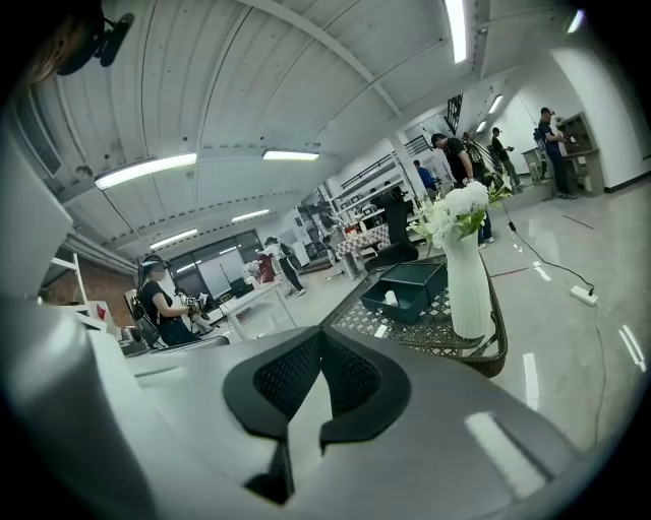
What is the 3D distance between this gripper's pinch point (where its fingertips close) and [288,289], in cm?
422.2

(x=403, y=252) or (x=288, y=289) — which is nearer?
(x=403, y=252)

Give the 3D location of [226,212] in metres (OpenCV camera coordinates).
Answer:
(-2.590, -1.116, 3.580)

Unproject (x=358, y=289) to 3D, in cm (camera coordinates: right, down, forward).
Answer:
(18.6, 19.3, 82.9)

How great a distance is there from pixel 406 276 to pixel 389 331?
0.757 ft

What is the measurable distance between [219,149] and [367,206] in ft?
10.398

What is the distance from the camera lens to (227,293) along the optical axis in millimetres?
4729

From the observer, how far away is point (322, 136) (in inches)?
105.44

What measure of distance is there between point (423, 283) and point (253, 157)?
2.874 metres

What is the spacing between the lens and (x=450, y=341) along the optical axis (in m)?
0.278

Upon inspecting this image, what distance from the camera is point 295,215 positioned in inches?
235.97

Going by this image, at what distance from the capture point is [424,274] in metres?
0.494

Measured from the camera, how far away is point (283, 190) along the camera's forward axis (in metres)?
4.482

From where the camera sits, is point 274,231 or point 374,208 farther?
point 274,231

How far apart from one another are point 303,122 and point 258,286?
262.0 cm

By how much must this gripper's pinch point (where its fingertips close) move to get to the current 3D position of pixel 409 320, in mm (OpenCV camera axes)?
(262, 145, 305)

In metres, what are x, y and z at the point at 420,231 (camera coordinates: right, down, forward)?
(0.181, -0.046, 0.263)

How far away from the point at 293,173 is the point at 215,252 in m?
3.732

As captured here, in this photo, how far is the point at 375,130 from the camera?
3.036 m

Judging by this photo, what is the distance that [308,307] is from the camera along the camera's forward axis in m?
2.676

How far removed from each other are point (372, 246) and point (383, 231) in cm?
74.2

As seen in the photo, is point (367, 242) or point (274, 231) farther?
point (274, 231)

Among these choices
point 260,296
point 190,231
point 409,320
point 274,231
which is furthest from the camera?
point 274,231

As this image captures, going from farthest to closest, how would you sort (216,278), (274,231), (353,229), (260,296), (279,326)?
(274,231)
(216,278)
(353,229)
(279,326)
(260,296)

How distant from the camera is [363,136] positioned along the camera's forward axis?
3.198 metres

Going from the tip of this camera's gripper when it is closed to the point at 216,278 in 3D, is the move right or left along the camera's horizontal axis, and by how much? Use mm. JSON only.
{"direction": "left", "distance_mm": 3715}

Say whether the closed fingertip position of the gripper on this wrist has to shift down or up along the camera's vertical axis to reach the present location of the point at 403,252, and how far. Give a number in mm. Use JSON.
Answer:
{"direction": "up", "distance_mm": 81}
